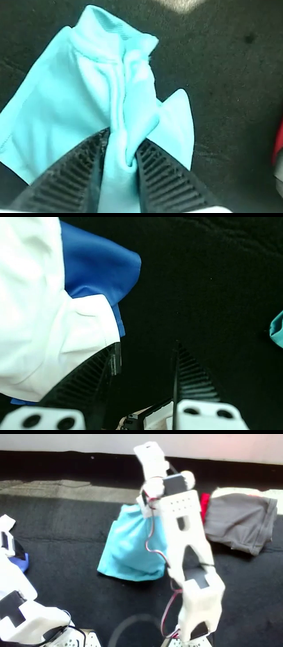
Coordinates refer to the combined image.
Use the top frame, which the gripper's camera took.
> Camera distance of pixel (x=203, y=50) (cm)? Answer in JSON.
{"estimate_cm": 26.7}
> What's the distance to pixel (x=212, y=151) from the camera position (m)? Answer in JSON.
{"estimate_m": 0.277}
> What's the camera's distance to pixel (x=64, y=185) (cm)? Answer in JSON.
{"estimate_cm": 9.4}
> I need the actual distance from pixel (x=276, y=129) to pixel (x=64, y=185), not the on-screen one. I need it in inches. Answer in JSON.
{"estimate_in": 9.6}
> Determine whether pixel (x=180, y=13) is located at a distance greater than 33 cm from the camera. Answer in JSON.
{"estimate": false}
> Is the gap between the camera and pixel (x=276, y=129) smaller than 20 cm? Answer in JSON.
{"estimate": false}
